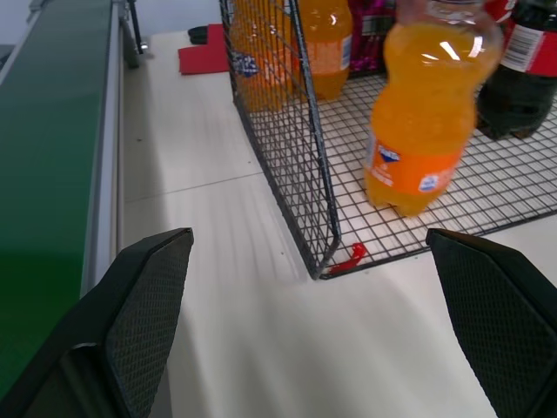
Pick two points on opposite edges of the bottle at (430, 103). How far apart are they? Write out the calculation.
True size ~ 5.8 cm
Edges: (385, 87), (475, 120)
Size in the image = sqrt((475 - 385)**2 + (120 - 87)**2) = 96 px
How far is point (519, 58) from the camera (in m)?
0.272
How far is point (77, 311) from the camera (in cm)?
6.1
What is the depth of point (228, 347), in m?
0.196
